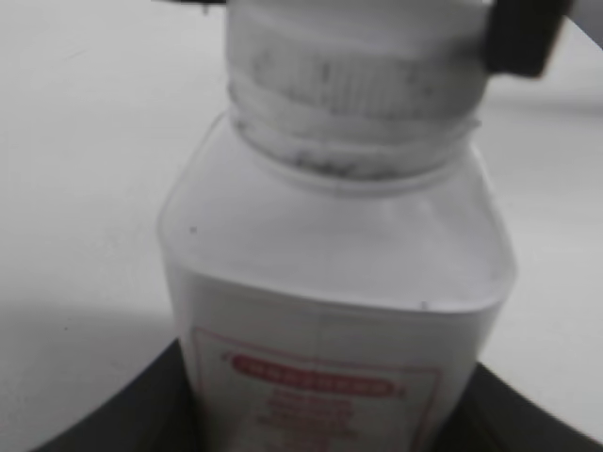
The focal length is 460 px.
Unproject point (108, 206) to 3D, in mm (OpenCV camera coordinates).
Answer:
(-83, -2, 200)

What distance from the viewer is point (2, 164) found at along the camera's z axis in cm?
21.6

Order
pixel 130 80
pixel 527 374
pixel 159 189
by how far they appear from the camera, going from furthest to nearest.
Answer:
pixel 130 80 > pixel 159 189 > pixel 527 374

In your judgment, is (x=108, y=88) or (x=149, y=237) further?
(x=108, y=88)

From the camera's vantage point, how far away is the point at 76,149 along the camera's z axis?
0.232m

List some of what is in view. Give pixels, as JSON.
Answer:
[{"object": "bottle", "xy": [330, 255]}, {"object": "ribbed cap", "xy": [358, 76]}]

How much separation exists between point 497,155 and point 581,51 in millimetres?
209

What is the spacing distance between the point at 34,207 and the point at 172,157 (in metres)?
0.065

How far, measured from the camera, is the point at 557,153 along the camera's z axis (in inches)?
10.19

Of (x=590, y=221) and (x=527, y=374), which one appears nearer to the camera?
(x=527, y=374)

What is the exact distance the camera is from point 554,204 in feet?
0.726

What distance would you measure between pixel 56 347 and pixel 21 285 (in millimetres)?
32

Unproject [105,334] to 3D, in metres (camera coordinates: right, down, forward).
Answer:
(-0.064, 0.040, 0.152)

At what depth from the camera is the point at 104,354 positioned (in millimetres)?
146

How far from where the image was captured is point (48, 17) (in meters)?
0.364

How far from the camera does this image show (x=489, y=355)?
0.508 ft

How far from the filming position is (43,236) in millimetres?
184
